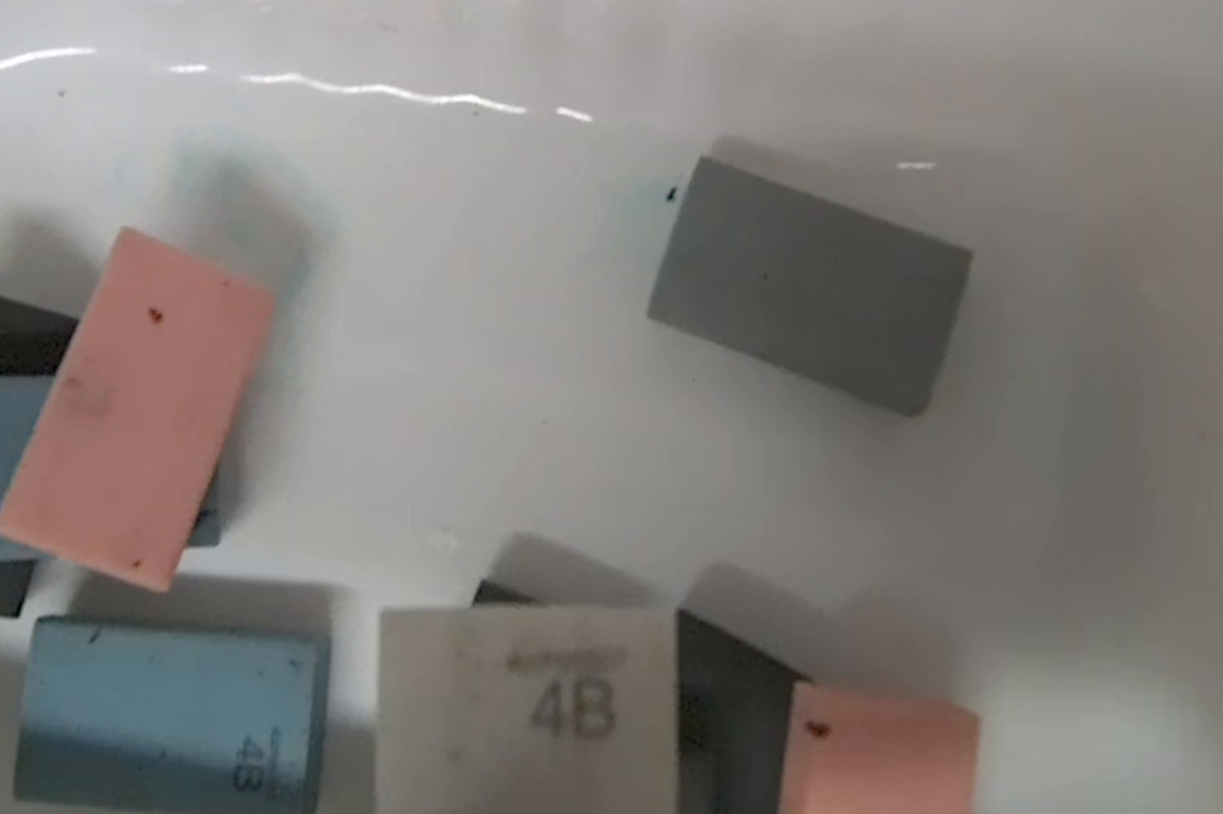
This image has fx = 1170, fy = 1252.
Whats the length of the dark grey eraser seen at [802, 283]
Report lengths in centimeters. 4.5 cm
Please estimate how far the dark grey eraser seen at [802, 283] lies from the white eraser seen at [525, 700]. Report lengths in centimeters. 10.3 cm
